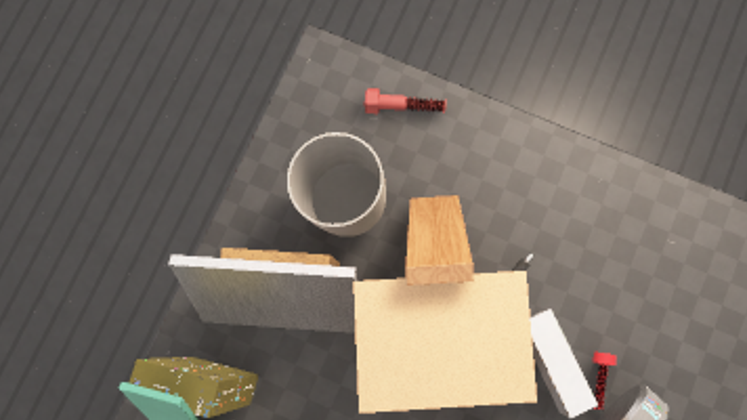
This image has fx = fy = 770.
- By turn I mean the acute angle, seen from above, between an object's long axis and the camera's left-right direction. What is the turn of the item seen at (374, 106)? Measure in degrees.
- Approximately 5°
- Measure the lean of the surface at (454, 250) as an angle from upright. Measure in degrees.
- Approximately 23°
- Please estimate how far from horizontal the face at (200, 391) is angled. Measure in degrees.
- Approximately 1°
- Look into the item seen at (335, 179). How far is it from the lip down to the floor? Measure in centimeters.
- Approximately 10.1 cm
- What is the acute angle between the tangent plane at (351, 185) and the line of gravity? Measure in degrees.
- Approximately 90°
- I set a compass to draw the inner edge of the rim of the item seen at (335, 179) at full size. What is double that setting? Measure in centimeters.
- Approximately 8.7 cm
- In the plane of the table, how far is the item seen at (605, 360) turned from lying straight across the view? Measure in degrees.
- Approximately 79°
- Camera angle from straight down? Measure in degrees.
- Approximately 11°
